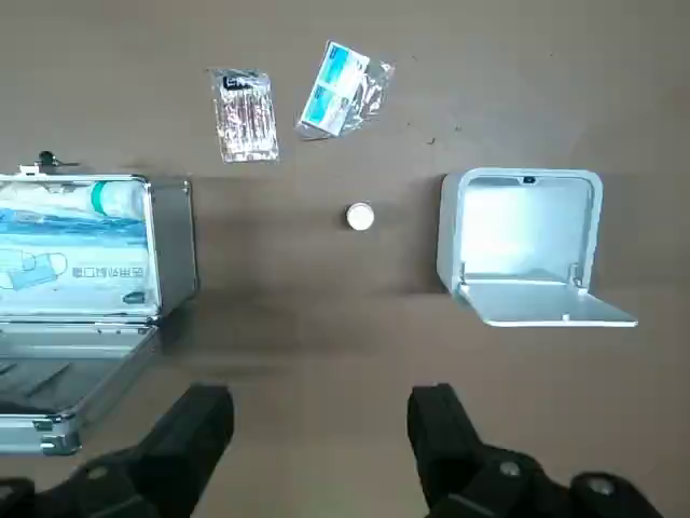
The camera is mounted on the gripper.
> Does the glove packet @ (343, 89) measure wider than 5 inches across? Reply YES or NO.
NO
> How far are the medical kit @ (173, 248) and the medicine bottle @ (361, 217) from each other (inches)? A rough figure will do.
9
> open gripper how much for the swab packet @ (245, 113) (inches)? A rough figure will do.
3
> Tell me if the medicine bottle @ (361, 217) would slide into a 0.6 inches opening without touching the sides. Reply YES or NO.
NO
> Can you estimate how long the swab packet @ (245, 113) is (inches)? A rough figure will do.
4
